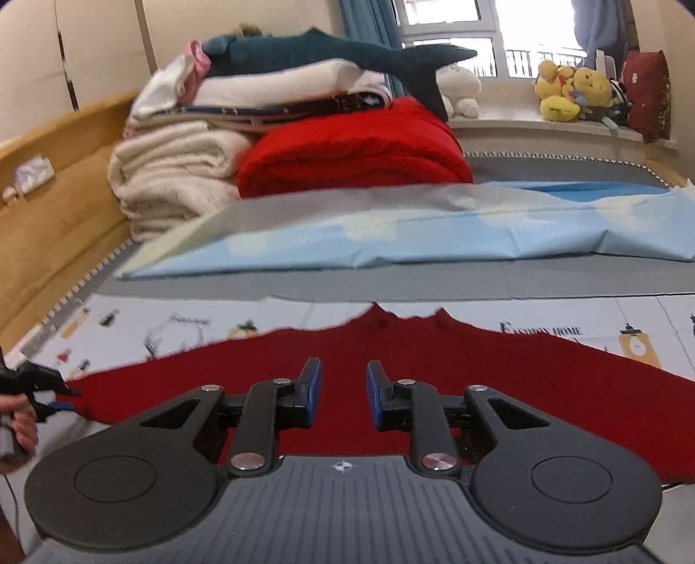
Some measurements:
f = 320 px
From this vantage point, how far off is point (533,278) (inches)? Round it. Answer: 19 in
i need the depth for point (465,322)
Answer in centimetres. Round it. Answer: 44 cm
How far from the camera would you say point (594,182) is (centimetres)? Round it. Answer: 66 cm
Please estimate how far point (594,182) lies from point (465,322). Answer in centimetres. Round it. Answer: 65 cm
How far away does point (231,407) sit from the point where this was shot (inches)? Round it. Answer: 3 in
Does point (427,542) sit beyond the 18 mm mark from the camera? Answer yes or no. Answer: yes
